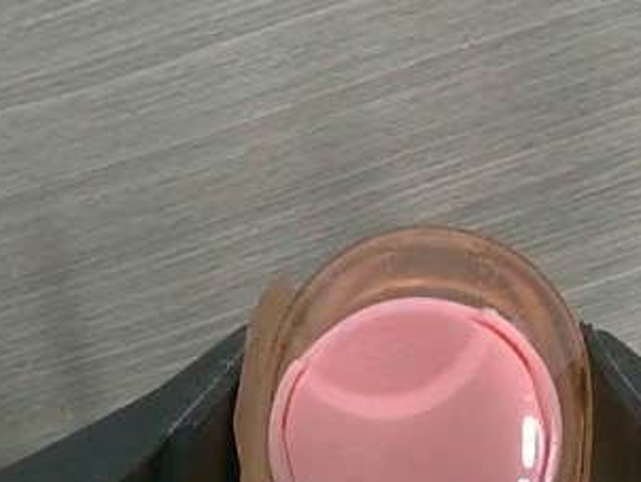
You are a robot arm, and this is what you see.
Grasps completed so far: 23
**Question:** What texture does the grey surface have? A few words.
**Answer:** fine streaked lines

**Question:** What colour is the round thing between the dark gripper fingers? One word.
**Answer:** Pink

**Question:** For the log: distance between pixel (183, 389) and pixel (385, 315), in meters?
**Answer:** 0.030 m

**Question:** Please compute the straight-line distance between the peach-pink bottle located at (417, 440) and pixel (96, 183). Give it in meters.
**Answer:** 0.238 m

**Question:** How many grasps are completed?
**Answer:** So far, 23 grasps have been completed.

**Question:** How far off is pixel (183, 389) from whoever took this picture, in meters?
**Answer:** 0.116 m

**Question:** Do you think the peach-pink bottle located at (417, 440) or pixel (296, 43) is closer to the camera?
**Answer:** the peach-pink bottle located at (417, 440)

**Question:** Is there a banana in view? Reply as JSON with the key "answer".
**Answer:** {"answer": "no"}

